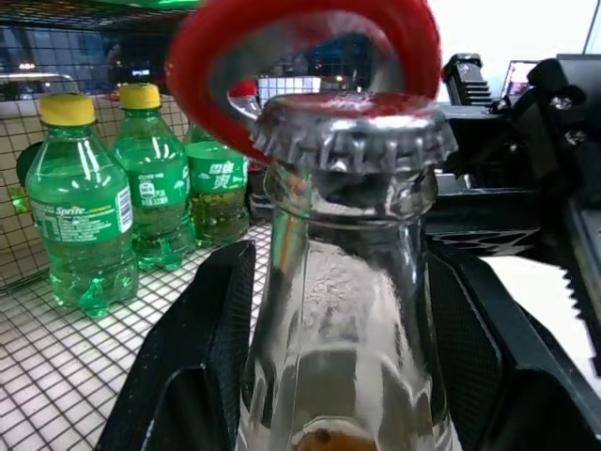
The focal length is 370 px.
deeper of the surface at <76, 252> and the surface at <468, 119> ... surface at <76, 252>
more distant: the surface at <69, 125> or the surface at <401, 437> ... surface at <69, 125>
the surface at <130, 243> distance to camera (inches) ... 11.4
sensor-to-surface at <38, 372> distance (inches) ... 9.3
